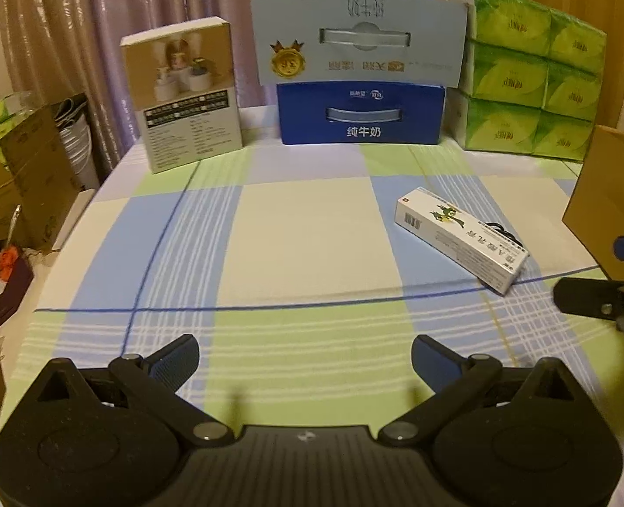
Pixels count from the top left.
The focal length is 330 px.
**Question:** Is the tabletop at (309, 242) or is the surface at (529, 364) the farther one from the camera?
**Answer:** the tabletop at (309, 242)

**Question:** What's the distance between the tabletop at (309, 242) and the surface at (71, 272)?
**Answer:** 24.5 cm

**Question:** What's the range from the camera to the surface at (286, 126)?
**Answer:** 41.3 cm

